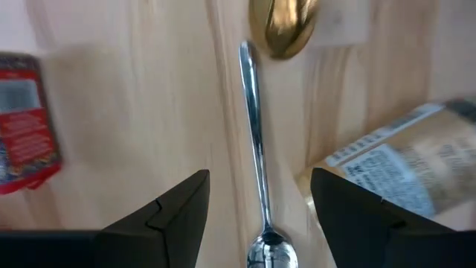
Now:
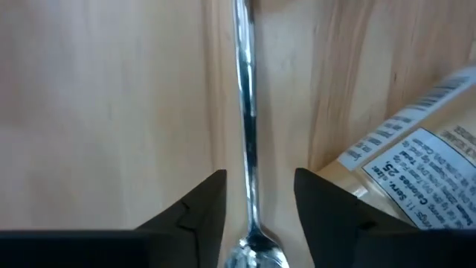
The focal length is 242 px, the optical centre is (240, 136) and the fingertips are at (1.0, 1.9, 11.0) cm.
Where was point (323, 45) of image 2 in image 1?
[310, 83]
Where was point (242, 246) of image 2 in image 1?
[258, 242]
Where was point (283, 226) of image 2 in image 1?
[290, 224]
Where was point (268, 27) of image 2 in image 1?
[267, 72]
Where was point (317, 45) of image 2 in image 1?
[306, 84]
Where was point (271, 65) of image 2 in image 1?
[271, 98]
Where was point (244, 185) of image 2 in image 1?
[256, 189]
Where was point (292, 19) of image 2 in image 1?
[286, 68]
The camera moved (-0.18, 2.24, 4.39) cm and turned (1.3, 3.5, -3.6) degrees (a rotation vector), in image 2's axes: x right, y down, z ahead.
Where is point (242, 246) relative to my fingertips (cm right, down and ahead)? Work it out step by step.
Same point in image 1: (258, 242)
Lens distortion: small
With the camera's turn undone = (258, 242) rotated by (-1.3, -3.5, 3.6) degrees = (236, 249)
Shift in x = 236 - 242 = -6 px, too small to triangulate
Estimated depth: about 14.8 cm
Right of the camera = (x - centre x) * depth / focal length = (242 - 240) * 14.8 / 242 = 0.1 cm
Down from the camera = (y - centre y) * depth / focal length = (246 - 136) * 14.8 / 242 = 6.7 cm
Offset = (right, down, depth) - fingertips = (0.1, 6.7, 14.8) - (1.0, 1.9, 11.0) = (-0.9, 4.8, 3.8) cm
If I closed now, would that point be between the fingertips? no
